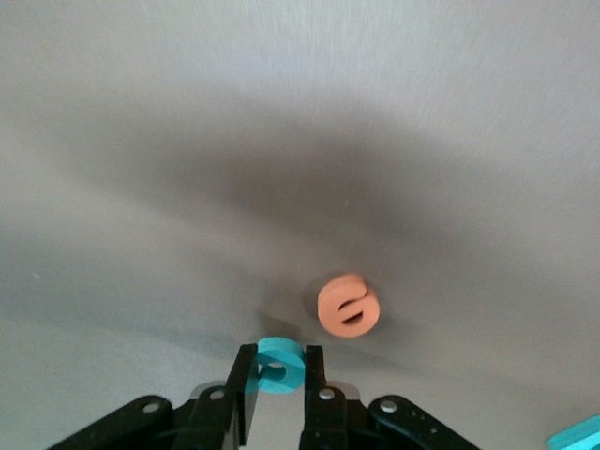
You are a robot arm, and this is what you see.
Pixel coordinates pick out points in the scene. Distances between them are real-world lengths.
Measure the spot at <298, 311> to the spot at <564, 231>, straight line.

About 11.3 cm

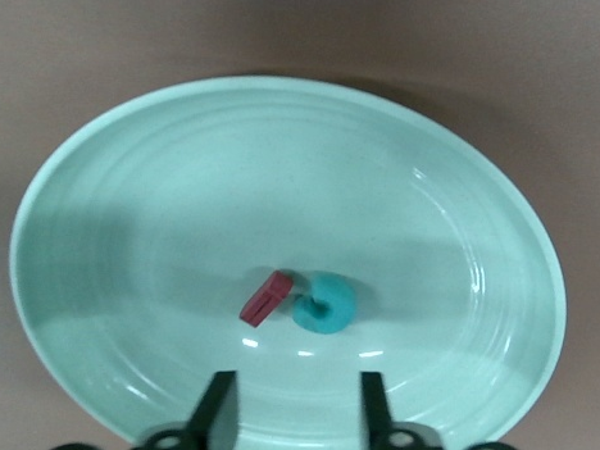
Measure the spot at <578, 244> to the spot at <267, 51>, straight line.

About 13.2 cm

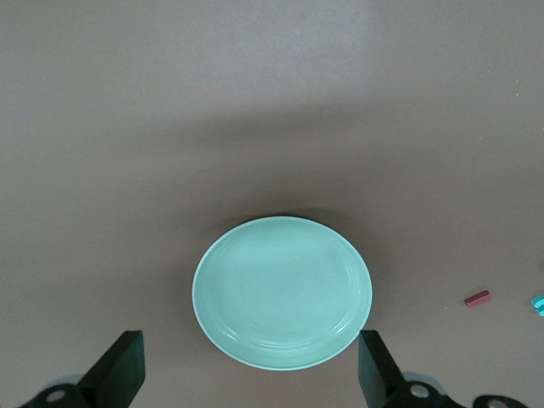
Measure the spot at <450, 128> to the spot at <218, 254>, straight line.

About 27.4 cm

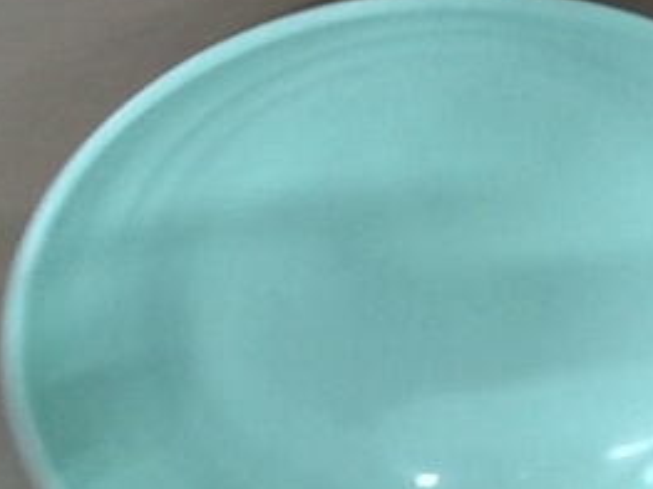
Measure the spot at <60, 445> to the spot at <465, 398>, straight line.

About 9.3 cm

